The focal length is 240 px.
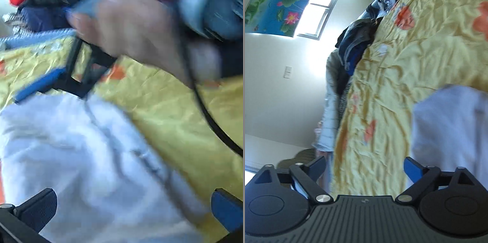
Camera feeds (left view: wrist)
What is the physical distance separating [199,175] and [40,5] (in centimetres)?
160.9

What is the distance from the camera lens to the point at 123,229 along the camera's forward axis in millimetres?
168

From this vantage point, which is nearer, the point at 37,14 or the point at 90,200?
the point at 90,200

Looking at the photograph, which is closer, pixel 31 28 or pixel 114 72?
pixel 114 72

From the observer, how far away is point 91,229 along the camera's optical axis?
0.17m

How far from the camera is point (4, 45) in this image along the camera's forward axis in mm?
782

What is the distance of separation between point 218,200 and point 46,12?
5.250ft

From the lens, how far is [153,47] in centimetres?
15.2

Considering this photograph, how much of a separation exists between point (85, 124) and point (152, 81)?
161mm

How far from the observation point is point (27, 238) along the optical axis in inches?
2.74

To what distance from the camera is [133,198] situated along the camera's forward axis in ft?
0.64

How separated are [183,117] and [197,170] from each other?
3.65 inches

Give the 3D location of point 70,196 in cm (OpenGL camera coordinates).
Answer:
(-4.3, -6.3, -19.2)

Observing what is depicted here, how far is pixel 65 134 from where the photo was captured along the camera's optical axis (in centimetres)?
26.7

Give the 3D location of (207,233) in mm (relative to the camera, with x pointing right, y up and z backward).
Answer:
(65, -84, -159)

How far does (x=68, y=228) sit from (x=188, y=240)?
90 mm

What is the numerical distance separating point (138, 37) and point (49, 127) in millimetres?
176

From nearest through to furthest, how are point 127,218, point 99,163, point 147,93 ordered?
1. point 127,218
2. point 99,163
3. point 147,93

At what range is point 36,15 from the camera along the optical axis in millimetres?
1424

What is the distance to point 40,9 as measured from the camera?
142.1 cm

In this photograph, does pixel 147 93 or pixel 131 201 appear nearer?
pixel 131 201

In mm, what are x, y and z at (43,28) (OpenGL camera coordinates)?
(-510, 602, -1424)

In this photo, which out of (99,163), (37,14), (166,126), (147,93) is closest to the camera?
(99,163)
